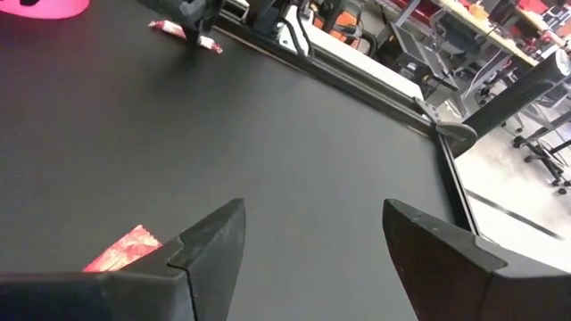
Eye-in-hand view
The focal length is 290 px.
- Which of point (278, 45) and point (331, 261) is at the greater distance from the camera? Format: JSON
- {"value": "point (278, 45)"}
- Which one is more distant from the lens: point (479, 125) or point (388, 47)? Format: JSON
- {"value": "point (388, 47)"}
- How far apart, point to point, are point (388, 47) and point (331, 261)? (Unit: centimeters) Format: JSON
- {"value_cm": 206.1}
- Which one is closer to the lens, point (171, 139) or point (13, 234), in this image? Format: JSON
- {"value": "point (13, 234)"}
- How far away from the viewer does point (309, 209) sit? (Unit: centimeters) Format: JSON
- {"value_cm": 30.7}
